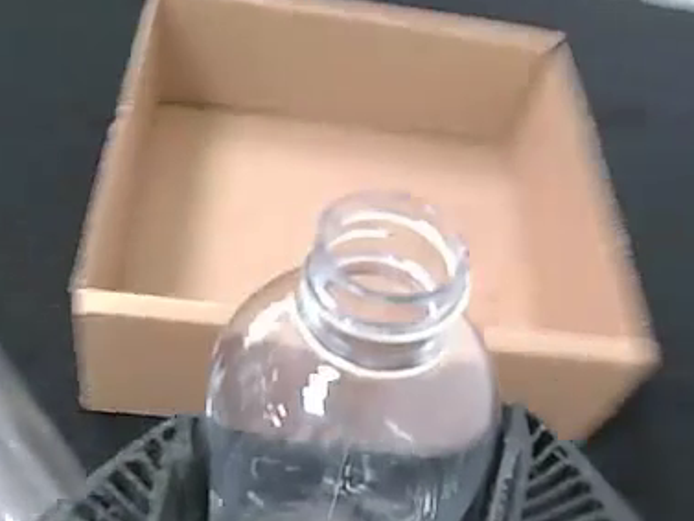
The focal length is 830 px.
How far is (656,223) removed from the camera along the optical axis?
12.47 inches

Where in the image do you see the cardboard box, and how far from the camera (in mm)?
(543, 337), 218 mm

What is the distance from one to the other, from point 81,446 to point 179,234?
83 millimetres

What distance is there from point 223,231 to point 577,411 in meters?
0.127

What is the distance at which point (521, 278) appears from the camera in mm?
293

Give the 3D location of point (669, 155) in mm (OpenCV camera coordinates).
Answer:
(128, -42, 340)

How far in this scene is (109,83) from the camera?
1.022 feet

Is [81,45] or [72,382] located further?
[81,45]

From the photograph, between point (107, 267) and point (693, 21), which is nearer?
point (107, 267)

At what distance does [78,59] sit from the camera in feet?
1.036

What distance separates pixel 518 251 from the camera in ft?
0.988

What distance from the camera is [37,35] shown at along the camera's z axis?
0.320m

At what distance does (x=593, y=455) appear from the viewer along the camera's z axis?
0.827ft

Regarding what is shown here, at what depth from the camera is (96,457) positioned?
22.3cm

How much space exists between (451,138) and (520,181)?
32 mm

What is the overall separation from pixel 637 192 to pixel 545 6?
0.372 ft

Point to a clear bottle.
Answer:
(354, 461)

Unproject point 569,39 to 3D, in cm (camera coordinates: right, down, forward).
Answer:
(9.8, -9.8, 37.8)

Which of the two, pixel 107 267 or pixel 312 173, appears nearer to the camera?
pixel 107 267
